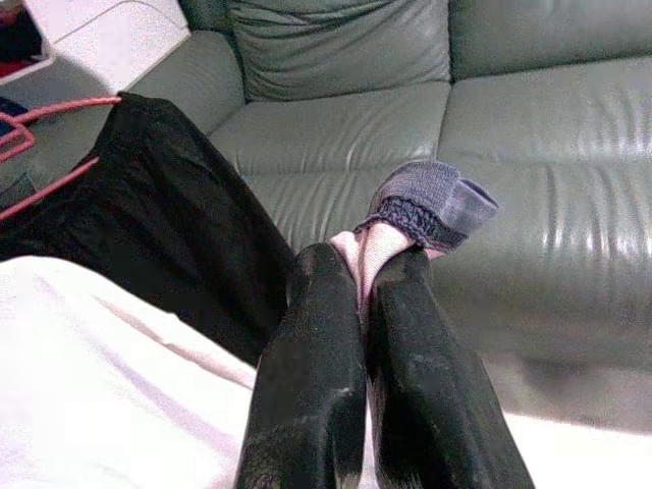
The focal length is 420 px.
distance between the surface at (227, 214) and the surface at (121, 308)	18.6 centimeters
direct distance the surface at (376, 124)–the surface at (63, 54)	58.4 centimeters
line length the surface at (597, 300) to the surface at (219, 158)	50.2 centimeters
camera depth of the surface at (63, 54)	73.0 centimeters
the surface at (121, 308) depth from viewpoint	39.4 centimeters
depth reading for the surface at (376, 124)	77.9 centimeters
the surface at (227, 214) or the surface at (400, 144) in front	the surface at (227, 214)
